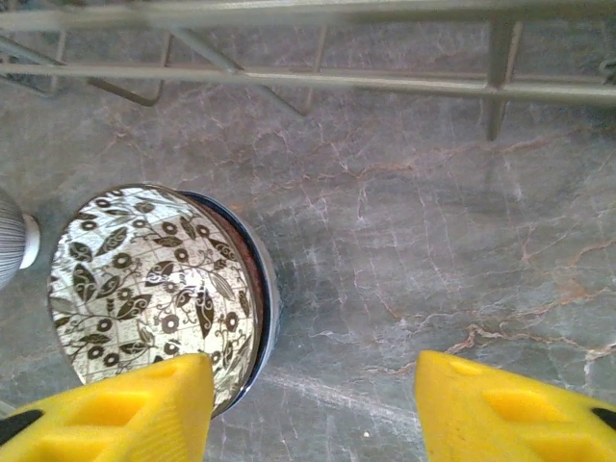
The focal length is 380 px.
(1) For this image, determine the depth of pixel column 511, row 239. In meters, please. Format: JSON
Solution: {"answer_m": 0.178}
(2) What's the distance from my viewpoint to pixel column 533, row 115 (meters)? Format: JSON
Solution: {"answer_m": 0.178}
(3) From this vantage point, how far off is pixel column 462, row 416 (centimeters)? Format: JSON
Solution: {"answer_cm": 6.6}
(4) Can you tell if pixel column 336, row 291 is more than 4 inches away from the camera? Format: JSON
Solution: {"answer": true}
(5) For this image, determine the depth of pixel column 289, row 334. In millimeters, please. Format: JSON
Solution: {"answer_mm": 224}
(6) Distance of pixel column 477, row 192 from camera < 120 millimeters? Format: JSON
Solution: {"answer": false}
